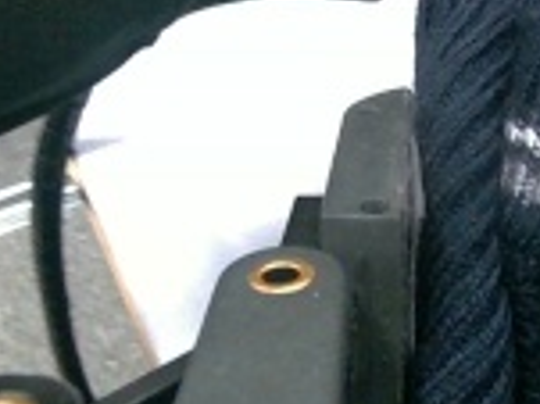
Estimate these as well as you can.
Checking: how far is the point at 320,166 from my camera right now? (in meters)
0.273m.
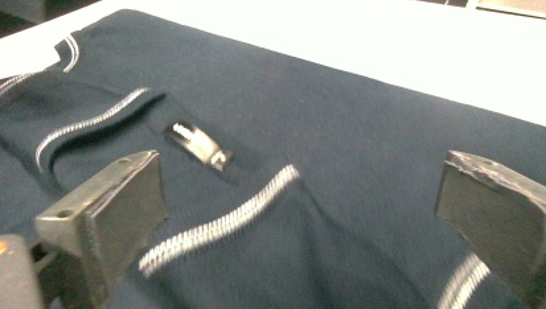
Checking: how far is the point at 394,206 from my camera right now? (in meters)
0.166m.
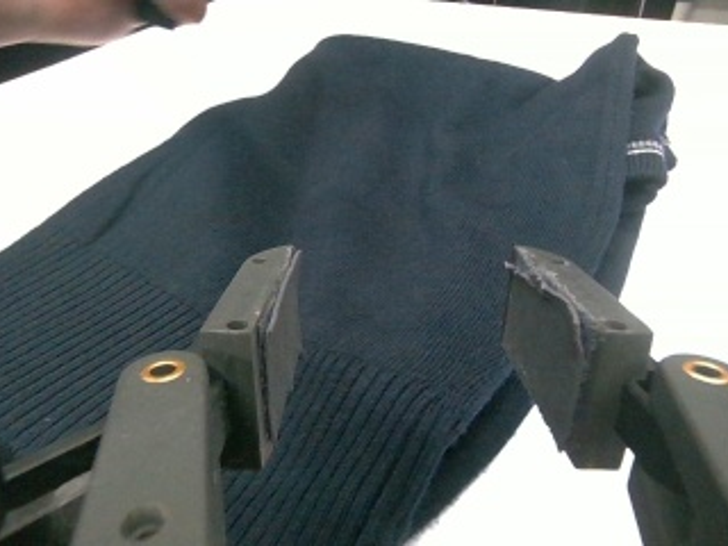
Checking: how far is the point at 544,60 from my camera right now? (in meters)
0.385m.
